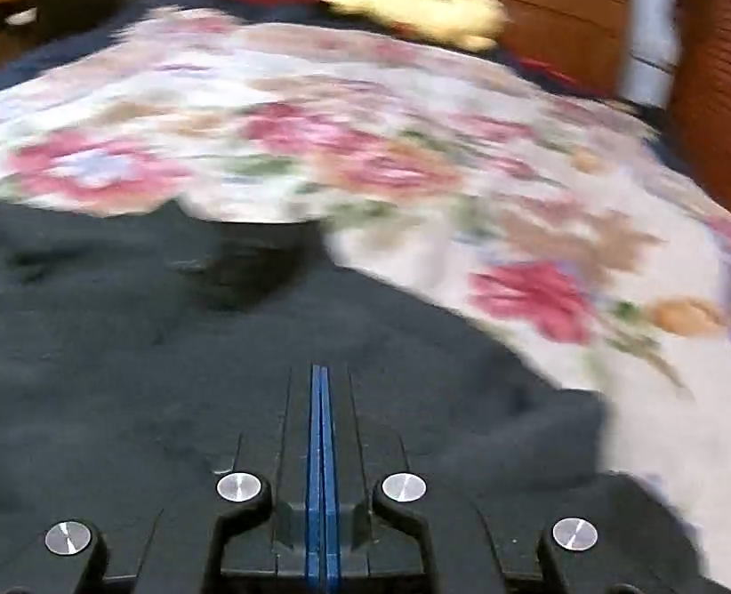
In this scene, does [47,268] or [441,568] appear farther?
[47,268]

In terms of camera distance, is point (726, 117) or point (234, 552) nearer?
point (234, 552)

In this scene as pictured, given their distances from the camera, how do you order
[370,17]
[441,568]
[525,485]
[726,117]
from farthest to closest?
[370,17], [726,117], [525,485], [441,568]

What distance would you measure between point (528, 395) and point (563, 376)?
76 mm

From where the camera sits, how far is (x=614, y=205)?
0.76 m

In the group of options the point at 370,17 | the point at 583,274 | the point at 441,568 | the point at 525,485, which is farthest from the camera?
the point at 370,17

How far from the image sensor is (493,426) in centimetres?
35.6

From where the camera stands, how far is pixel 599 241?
66.8 cm

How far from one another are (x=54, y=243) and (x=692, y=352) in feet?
1.98

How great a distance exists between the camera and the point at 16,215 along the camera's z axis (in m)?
0.45

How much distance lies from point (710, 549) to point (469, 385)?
0.22 metres

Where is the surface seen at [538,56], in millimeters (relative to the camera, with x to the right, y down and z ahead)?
(560, -736, 1588)

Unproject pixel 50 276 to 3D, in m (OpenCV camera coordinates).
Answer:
(-0.253, -0.011, 0.402)

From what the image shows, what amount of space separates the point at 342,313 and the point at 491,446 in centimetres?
18.1

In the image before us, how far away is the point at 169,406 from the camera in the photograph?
33.8 cm

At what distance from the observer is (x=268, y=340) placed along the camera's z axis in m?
0.42

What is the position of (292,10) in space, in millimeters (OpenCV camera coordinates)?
(-211, -853, 1508)

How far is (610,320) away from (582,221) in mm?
228

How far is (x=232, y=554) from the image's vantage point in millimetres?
69

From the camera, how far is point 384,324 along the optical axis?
44.7cm

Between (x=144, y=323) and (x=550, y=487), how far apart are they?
0.990 ft

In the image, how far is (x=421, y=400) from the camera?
1.237 feet

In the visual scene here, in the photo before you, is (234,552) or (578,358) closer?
(234,552)
